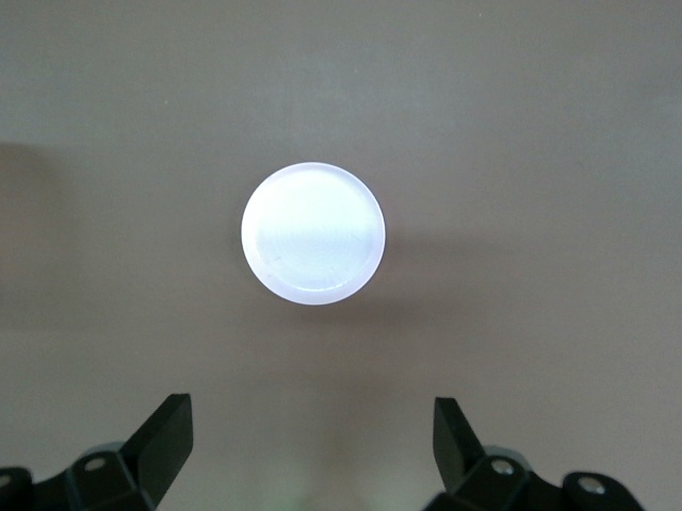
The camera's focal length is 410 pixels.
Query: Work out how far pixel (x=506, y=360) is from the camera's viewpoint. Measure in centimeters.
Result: 57.7 cm.
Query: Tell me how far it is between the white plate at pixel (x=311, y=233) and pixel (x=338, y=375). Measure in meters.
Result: 0.207 m.
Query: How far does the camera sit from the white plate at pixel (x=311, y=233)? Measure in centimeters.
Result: 54.8 cm.
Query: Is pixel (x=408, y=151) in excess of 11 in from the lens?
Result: Yes.
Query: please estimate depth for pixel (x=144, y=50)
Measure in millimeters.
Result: 507 mm.
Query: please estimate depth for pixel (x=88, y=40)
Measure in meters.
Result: 0.506 m.
